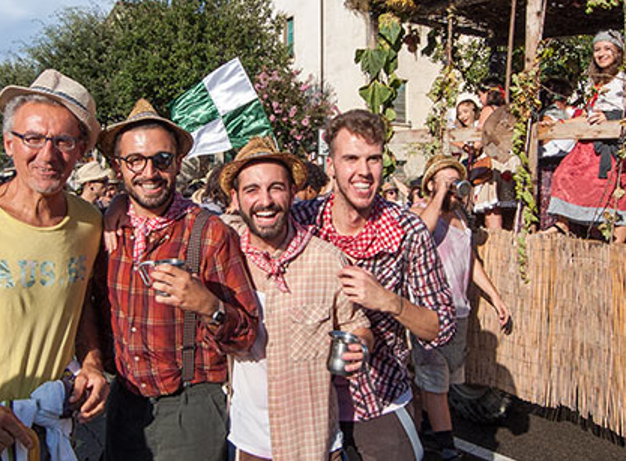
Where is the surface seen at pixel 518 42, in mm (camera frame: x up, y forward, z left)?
(2235, 7167, -2442)

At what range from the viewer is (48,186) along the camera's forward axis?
219cm

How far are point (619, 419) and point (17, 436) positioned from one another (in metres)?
3.25

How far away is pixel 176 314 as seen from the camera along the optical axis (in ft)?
7.73

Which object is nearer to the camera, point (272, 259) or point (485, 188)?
point (272, 259)

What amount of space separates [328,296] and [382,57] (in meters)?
3.63

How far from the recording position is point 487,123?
190 inches

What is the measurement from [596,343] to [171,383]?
2.70m

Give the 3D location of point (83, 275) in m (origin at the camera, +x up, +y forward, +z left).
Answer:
(-0.17, 2.33, 0.87)

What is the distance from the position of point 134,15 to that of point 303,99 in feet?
19.1

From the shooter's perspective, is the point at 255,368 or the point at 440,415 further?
the point at 440,415

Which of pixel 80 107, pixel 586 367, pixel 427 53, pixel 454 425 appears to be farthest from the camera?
pixel 427 53

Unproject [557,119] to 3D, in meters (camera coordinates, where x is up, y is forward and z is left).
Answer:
(0.96, 5.22, -2.10)

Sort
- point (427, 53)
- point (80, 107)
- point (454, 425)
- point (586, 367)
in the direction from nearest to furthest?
point (80, 107) < point (586, 367) < point (454, 425) < point (427, 53)

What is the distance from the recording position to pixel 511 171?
15.8 feet

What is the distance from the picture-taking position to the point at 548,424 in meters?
4.90

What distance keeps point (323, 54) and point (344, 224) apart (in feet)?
61.4

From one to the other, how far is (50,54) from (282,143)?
9.84 metres

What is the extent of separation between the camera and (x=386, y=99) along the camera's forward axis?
5.48 meters

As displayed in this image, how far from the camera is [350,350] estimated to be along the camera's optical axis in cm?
214

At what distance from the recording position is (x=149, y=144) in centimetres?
238

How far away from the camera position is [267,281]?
243cm
